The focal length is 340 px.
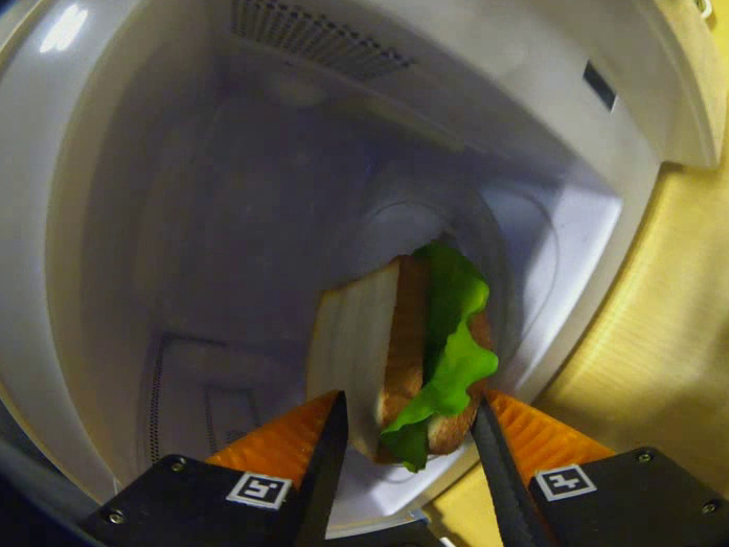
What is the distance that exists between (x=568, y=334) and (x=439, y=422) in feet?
0.275

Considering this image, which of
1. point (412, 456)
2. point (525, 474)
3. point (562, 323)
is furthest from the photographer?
point (562, 323)

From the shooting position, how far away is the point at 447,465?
6.67 inches

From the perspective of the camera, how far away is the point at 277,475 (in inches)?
2.92

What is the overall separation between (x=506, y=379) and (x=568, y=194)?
0.354 ft

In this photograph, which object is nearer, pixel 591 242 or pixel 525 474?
pixel 525 474

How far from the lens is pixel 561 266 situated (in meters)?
0.136

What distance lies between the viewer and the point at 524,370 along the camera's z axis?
14.6 cm

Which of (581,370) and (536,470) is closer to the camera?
(536,470)

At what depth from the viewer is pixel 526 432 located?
93mm

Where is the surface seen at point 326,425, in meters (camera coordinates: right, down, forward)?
(-0.015, 0.062, 0.109)

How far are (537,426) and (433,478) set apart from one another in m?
0.121

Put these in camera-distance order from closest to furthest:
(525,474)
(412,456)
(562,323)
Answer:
(525,474), (412,456), (562,323)

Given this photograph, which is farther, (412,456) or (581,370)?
(581,370)

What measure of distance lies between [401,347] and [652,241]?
5.79 inches

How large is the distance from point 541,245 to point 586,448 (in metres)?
0.107

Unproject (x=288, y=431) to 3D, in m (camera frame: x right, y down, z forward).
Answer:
(-0.028, 0.062, 0.102)

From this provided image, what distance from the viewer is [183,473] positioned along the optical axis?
0.208ft

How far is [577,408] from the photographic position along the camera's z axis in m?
0.149

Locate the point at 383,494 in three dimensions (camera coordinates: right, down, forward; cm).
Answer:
(0.8, 19.1, 20.2)

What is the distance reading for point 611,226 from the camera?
0.377 ft

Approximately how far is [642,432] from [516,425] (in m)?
0.099

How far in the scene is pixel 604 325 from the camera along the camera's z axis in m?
0.147
